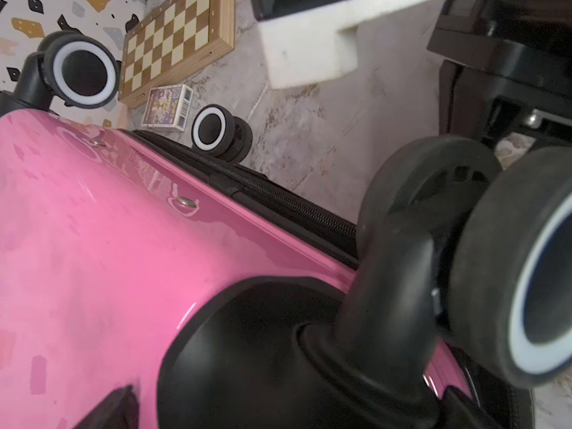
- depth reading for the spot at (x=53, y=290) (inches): 5.4
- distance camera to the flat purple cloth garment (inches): Not in frame.
